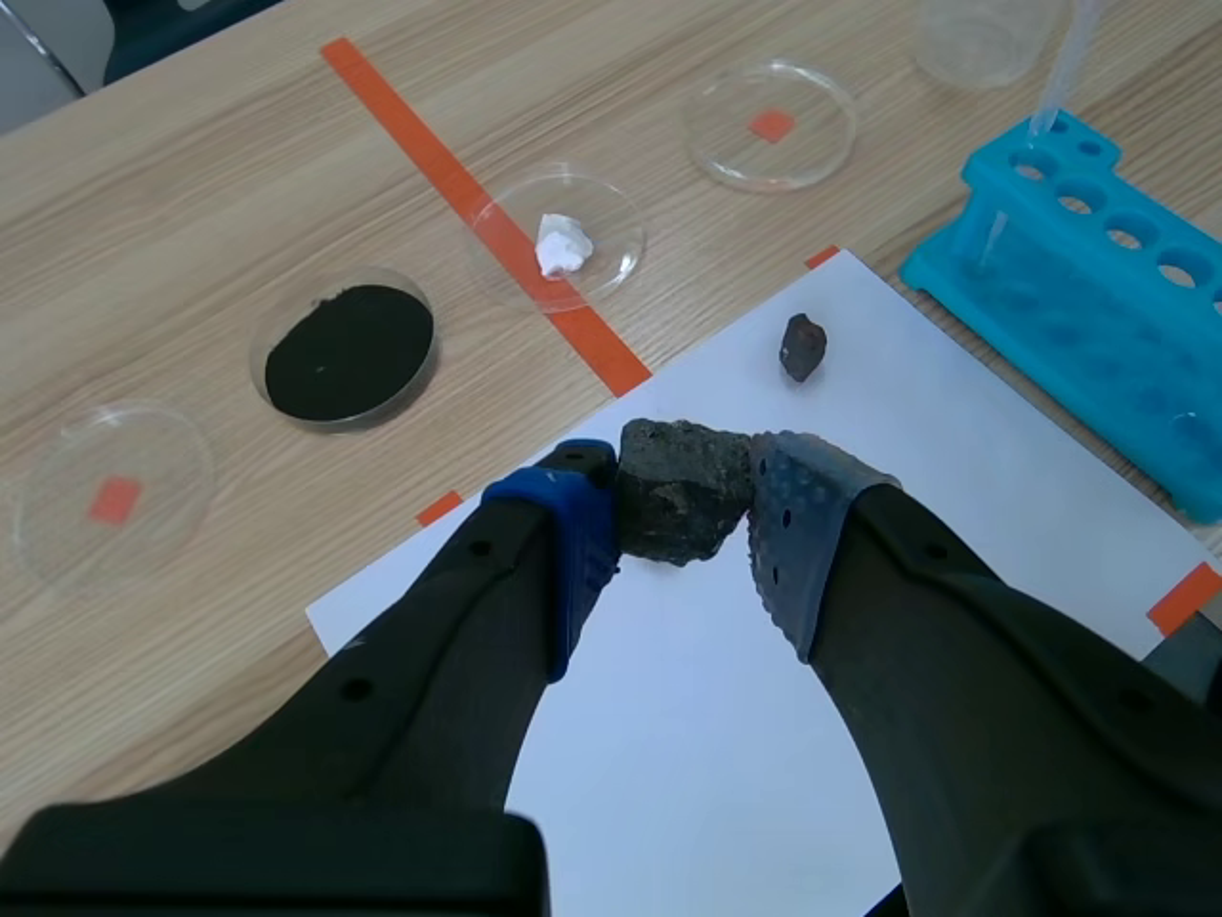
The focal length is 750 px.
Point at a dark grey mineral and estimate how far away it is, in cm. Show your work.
Pixel: (674, 491)
Endpoints: (616, 490), (754, 497)
Span in pixels = √((754 - 616)² + (497 - 490)²) = 138 px
Real span ≈ 2.6 cm
Distance = focal length × real span / span in pixels = 750 × 2.6 / 138 = 14.1 cm
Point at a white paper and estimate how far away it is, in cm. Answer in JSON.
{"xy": [726, 763], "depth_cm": 26.8}
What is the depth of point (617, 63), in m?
0.44
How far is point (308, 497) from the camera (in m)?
0.33
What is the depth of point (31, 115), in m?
0.77
